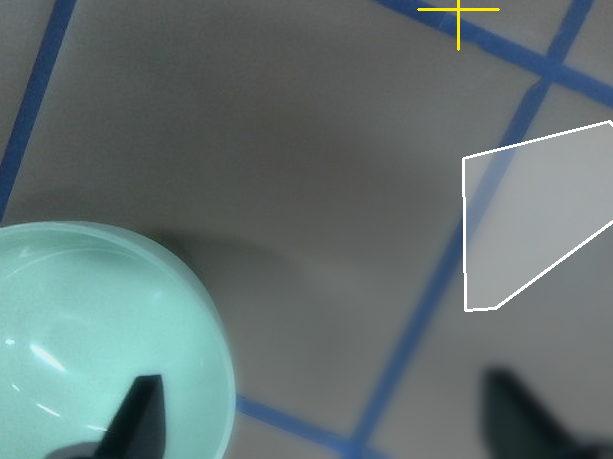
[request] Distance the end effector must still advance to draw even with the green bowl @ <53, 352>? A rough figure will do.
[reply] 0.11 metres or so.
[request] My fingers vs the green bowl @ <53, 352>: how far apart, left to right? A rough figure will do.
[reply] Should be 0.13 metres to the left.
